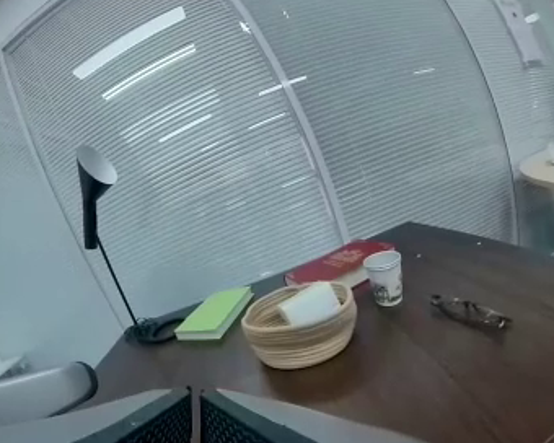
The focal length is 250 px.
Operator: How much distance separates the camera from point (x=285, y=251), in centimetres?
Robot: Somewhere near 99.9 centimetres.
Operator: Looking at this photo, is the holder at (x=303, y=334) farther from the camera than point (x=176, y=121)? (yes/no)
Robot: no
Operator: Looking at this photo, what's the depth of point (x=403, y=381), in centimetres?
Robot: 29.5 centimetres, roughly.
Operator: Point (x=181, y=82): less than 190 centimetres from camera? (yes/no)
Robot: yes
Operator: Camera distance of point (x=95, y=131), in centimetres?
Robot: Maybe 82.7 centimetres.
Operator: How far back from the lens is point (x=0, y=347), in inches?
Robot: That's 29.8 inches.
